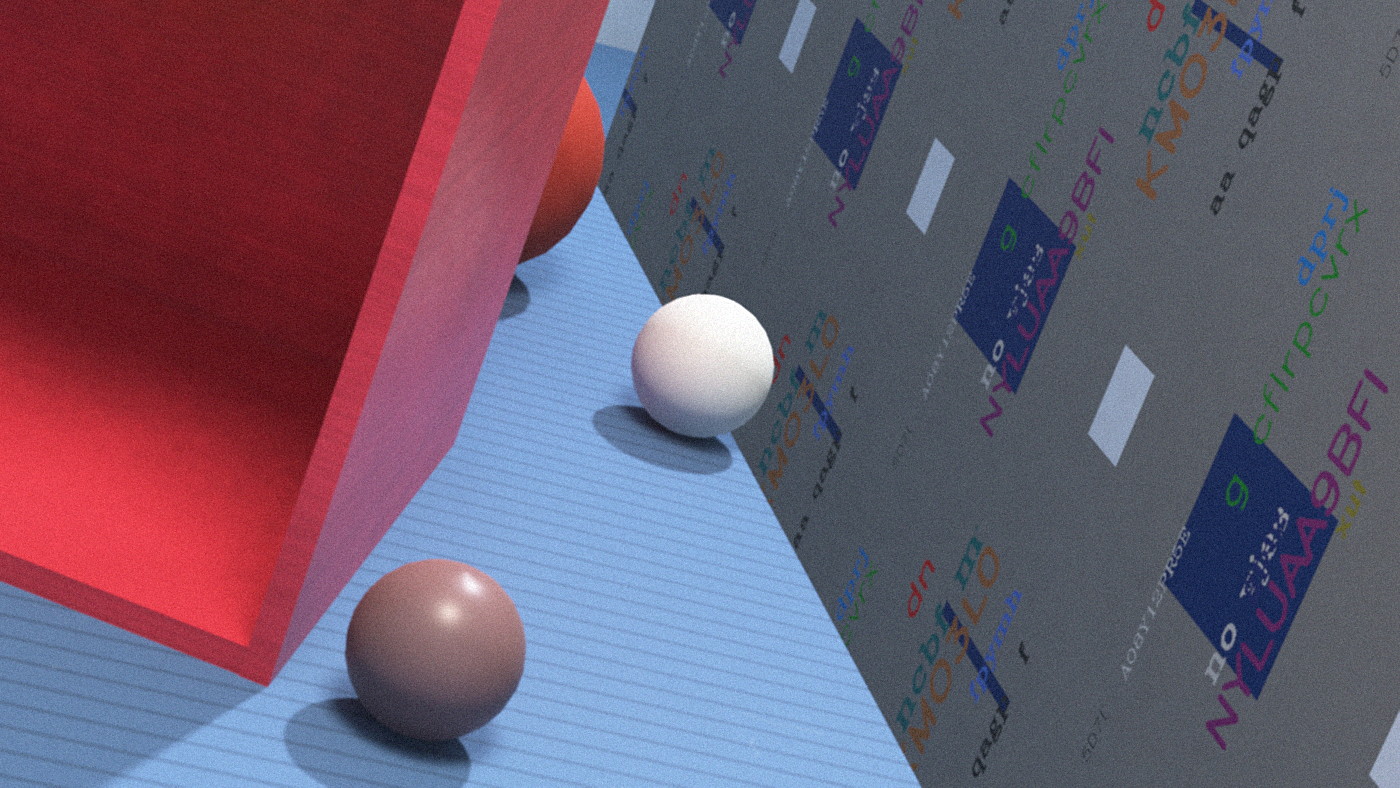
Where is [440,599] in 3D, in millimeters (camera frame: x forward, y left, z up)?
(575, 51, -40)

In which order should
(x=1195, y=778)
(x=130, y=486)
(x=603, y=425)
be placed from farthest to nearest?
(x=1195, y=778)
(x=603, y=425)
(x=130, y=486)

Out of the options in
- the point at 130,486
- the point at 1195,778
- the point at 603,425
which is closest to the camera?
the point at 130,486

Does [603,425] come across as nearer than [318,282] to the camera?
No

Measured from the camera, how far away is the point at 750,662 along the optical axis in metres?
0.689

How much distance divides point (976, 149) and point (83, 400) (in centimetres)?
88.3

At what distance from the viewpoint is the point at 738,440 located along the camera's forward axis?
1.740m

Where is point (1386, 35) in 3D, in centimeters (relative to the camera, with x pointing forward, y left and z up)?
(113.9, -26.5, 13.9)

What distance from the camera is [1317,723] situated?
1.061 metres

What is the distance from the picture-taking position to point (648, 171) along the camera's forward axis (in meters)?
2.067

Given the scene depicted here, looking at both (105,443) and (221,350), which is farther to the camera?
(221,350)

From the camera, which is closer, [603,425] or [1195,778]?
[603,425]

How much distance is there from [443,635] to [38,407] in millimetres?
143

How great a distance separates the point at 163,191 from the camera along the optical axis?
747 millimetres

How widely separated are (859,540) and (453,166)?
96.9 cm

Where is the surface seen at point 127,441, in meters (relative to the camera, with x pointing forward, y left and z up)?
(0.665, 0.129, -0.011)

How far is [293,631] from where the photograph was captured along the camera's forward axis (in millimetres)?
595

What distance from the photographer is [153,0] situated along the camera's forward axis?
734 mm

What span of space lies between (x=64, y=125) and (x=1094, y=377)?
656 millimetres

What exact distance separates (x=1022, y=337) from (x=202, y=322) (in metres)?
0.695

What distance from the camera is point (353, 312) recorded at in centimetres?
74.9

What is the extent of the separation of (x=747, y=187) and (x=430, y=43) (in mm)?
1123

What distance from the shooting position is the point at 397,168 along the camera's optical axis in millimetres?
737
